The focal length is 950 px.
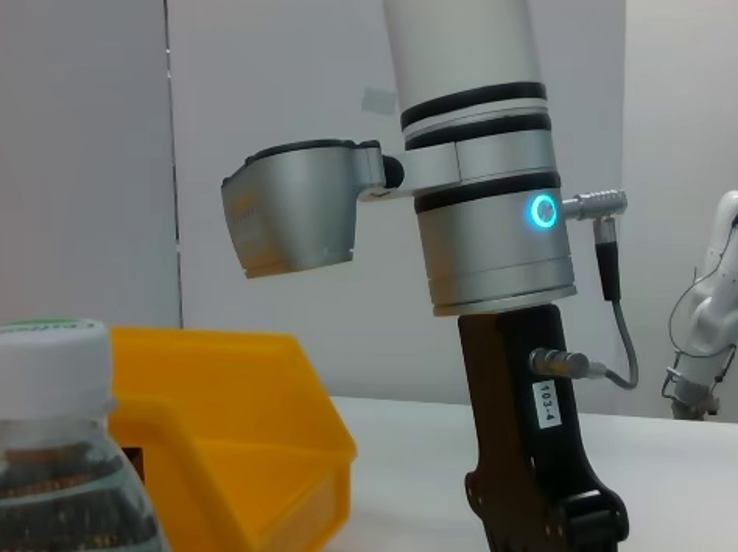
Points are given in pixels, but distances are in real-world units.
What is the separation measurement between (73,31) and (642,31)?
77.89 inches

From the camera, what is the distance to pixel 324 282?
0.878m

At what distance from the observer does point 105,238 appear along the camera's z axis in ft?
2.573

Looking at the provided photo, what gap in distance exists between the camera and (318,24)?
2.800 feet

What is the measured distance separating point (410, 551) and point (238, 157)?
47.2 cm

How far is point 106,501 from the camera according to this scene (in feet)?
0.691

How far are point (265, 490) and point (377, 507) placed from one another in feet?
0.342

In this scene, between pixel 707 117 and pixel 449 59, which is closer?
pixel 449 59

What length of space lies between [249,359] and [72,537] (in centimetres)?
30.1

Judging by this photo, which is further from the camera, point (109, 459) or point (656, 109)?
point (656, 109)

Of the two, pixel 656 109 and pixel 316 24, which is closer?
pixel 316 24

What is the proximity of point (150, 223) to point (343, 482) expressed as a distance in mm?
445

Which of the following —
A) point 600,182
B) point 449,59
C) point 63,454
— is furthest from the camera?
point 600,182

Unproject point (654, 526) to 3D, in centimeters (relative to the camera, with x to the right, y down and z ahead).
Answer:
(16.3, 14.4, 55.2)

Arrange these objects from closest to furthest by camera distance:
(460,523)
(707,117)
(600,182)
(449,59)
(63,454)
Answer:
(63,454) < (449,59) < (460,523) < (600,182) < (707,117)

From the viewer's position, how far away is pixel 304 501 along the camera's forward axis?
43.4 centimetres

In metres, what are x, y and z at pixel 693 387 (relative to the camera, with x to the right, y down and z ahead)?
(0.653, 0.228, 1.965)

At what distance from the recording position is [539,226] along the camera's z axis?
1.136 feet

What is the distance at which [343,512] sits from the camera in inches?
19.03

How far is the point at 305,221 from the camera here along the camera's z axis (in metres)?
0.332

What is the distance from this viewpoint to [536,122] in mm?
349

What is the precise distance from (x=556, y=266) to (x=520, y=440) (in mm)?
65

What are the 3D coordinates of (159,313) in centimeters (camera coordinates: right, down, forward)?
(-19.6, 3.5, 87.8)
